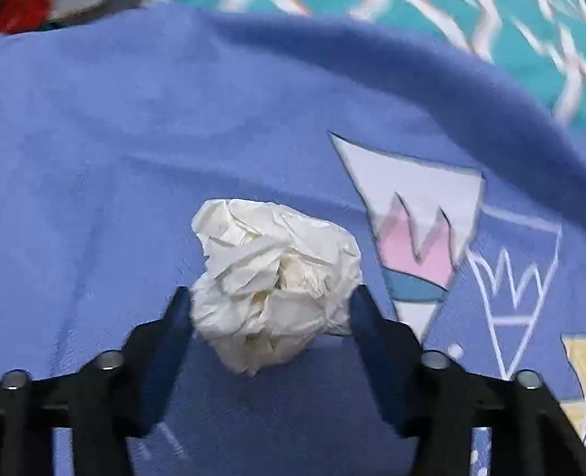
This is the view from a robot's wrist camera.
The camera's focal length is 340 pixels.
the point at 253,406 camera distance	12.8 cm
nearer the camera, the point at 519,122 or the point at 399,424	the point at 399,424
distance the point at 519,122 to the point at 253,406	18.6 cm
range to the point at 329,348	13.8 cm
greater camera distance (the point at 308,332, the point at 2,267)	the point at 2,267
